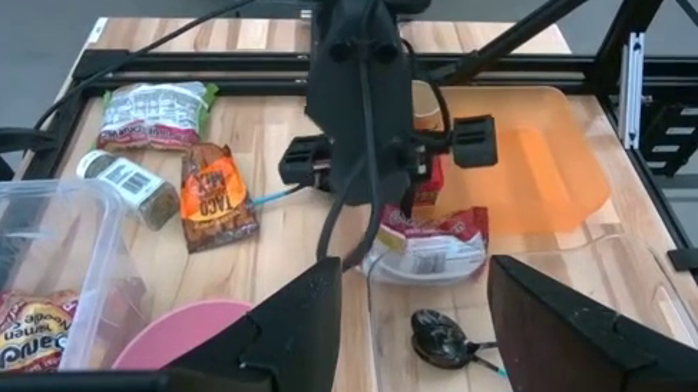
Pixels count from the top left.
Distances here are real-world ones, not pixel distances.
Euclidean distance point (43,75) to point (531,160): 199.7 centimeters
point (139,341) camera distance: 36.9 centimeters
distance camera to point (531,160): 58.8 centimeters
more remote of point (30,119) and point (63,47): point (63,47)
